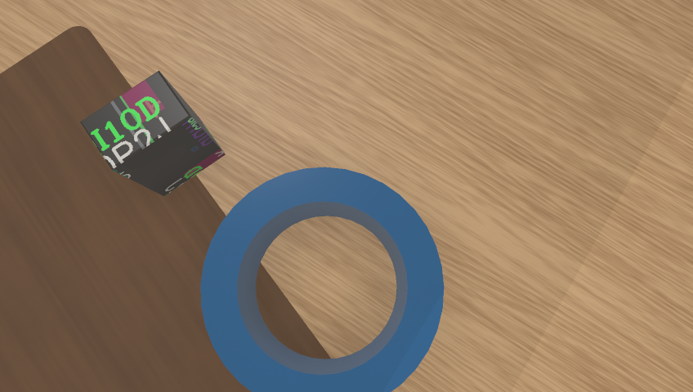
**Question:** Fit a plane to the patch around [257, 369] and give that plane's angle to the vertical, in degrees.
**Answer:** 90

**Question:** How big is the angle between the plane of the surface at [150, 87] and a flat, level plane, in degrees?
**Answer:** 0

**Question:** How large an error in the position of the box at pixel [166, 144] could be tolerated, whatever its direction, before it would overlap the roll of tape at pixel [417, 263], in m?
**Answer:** 0.038

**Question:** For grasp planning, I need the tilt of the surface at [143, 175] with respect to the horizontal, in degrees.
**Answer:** 90

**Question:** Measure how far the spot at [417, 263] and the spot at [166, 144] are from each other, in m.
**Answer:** 0.125

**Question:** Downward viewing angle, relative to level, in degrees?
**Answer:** 80

